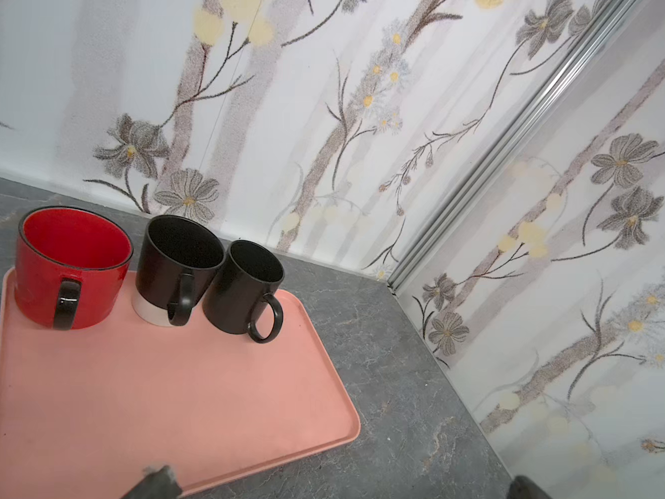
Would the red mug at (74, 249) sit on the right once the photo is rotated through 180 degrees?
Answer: yes
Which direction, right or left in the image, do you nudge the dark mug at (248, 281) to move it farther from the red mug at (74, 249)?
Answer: right
